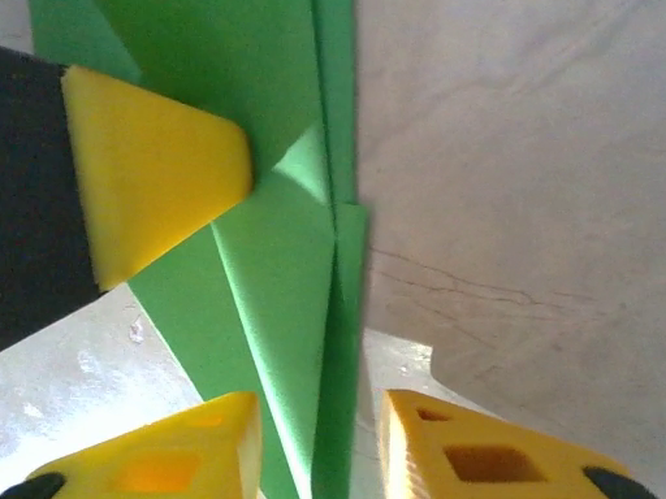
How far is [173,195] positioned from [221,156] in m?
0.014

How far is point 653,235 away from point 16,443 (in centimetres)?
26.5

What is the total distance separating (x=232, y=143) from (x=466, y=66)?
45mm

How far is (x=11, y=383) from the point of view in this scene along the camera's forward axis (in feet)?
0.702

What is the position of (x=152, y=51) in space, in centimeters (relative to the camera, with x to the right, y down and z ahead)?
(-4.1, -4.5, 11.3)

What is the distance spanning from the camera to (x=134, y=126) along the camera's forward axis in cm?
7.9

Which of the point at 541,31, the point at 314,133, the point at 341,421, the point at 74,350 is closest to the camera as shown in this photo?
the point at 541,31

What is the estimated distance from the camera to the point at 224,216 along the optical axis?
0.372ft

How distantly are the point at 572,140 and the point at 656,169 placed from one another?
12 mm

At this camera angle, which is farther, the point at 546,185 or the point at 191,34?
the point at 191,34

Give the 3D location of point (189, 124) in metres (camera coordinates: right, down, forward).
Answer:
(-0.025, -0.022, 0.089)

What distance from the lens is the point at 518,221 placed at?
0.085 metres

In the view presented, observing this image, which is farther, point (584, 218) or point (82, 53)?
point (82, 53)

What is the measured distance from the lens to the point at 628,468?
0.089 meters

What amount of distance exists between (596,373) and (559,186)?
1.27 inches

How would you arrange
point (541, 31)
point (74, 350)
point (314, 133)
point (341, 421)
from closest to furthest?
point (541, 31) → point (314, 133) → point (341, 421) → point (74, 350)

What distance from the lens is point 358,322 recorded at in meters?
0.107

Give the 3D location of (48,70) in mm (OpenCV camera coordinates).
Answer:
(-41, -26, 71)

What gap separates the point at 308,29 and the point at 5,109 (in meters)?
0.051

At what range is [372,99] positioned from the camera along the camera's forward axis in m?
0.090

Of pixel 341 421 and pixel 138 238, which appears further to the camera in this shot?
pixel 341 421

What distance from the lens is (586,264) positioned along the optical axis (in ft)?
0.268

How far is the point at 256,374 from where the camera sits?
12.7cm
